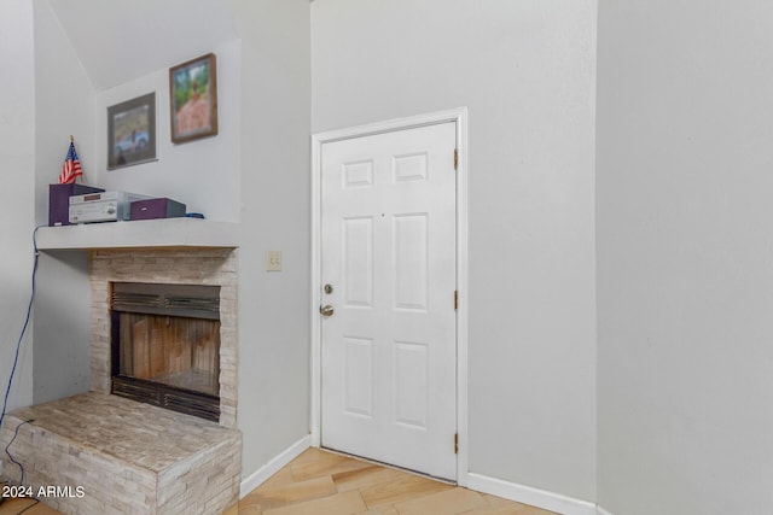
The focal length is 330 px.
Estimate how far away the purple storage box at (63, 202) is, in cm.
200.0
